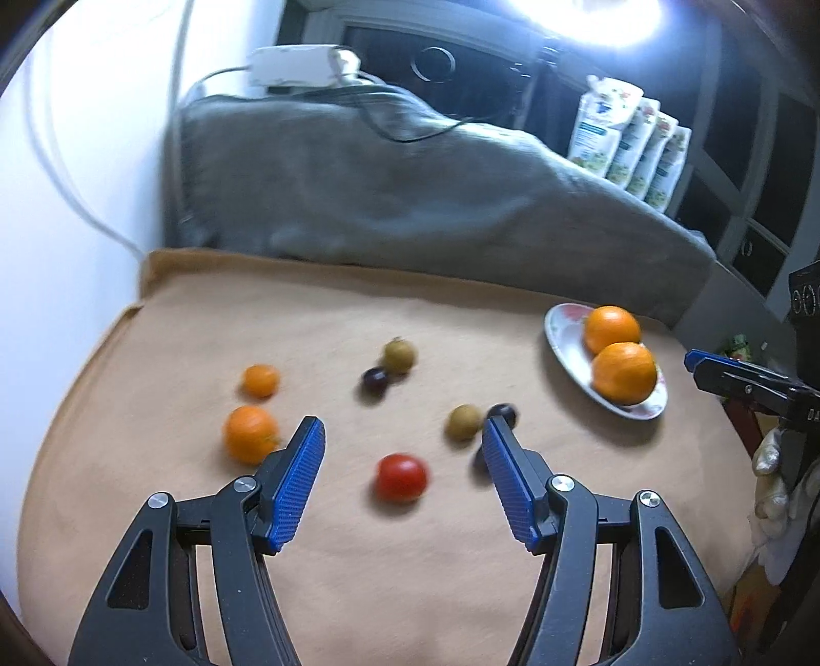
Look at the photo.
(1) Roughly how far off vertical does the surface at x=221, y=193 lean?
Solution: 7°
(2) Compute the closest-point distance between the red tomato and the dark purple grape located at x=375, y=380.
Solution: 60 mm
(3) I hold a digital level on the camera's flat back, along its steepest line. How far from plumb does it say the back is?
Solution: 40°
